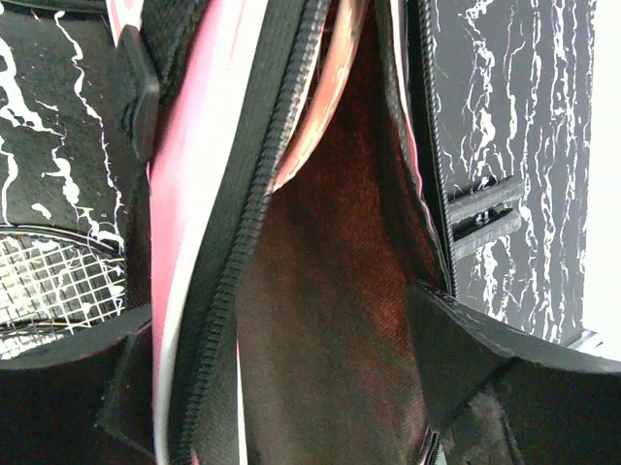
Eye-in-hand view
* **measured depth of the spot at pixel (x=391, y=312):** 5.7 in
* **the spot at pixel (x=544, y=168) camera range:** 20.5 in
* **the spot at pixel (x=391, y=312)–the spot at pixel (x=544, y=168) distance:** 19.4 in
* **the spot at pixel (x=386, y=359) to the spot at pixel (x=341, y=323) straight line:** 0.9 in
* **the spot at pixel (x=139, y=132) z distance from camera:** 3.2 in
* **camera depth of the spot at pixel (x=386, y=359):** 5.8 in
